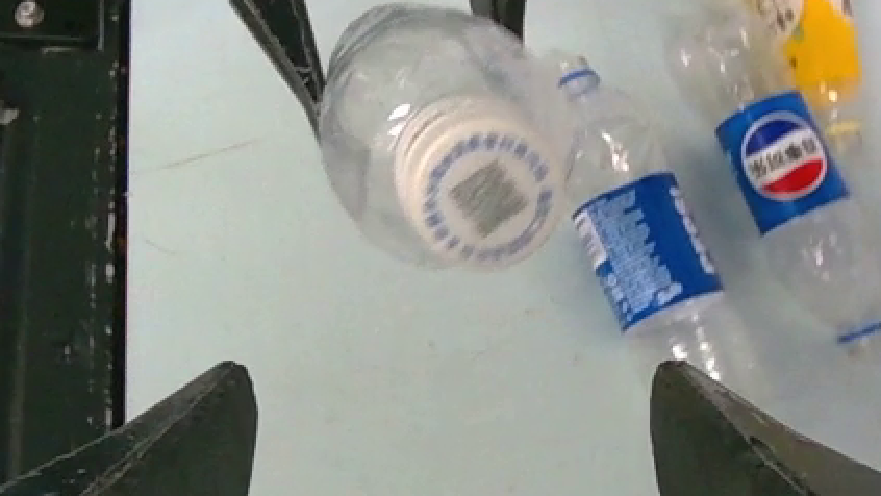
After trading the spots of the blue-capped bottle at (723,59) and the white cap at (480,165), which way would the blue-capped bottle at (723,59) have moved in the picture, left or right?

left

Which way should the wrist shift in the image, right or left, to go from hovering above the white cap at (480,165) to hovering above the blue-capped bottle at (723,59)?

right

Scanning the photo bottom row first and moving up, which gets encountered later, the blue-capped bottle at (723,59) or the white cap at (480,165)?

the blue-capped bottle

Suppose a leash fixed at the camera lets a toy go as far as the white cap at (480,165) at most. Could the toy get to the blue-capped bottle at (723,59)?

no

